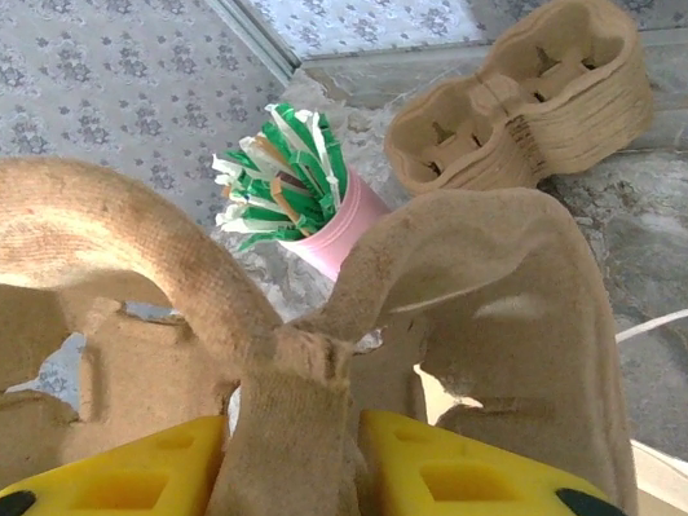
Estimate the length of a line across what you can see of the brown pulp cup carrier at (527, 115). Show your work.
Real span ≈ 12.9 cm
Edge pixels: (486, 59), (569, 172)
Apparent span = sqrt((569 - 486)^2 + (172 - 59)^2) = 140 px
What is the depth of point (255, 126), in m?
0.914
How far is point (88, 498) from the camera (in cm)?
6.6
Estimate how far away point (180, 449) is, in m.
0.076
